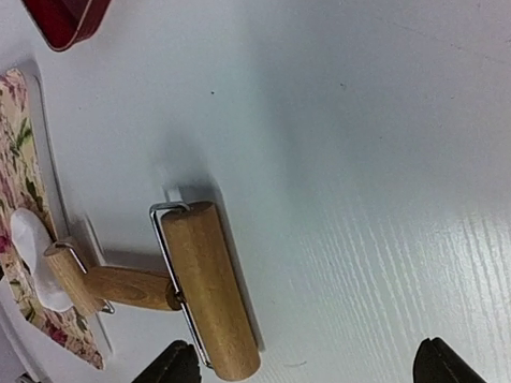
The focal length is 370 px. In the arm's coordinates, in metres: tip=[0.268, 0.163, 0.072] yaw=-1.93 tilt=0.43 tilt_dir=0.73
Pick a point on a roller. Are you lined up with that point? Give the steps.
Roller: at (200, 286)
Spot straight below the gripper: (378, 244)
Error right in the image ~ -0.086 m
Error up in the image ~ -0.031 m
Image right, in the arm's axes = (cos(yaw), sin(yaw)) = (cos(-1.93), sin(-1.93)) = (-0.352, -0.936)
Image up, in the arm's axes = (-sin(yaw), cos(yaw)) = (0.936, -0.352)
Move = error right * image right + error up * image up = -0.086 * (-0.352, -0.936) + (-0.031) * (0.936, -0.352) = (0.001, 0.091) m
Target = tip + move = (0.268, 0.163) + (0.001, 0.091) = (0.269, 0.254) m
Distance to move = sqrt(0.001**2 + 0.091**2) = 0.091 m
Lined up (within 0.02 m)? 0.091 >= 0.02, so no
